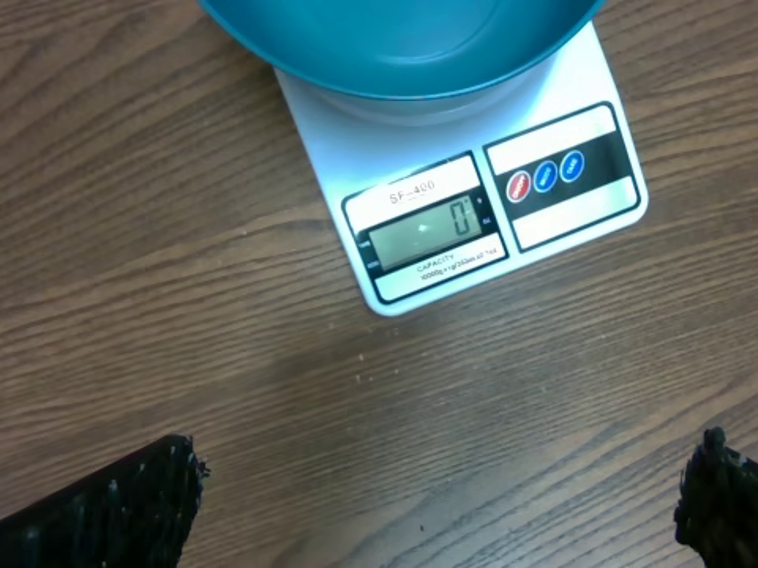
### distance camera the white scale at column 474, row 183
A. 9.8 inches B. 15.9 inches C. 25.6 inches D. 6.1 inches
A

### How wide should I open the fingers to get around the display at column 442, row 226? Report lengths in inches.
0.8 inches.

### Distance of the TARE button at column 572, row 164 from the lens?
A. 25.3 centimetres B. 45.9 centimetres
A

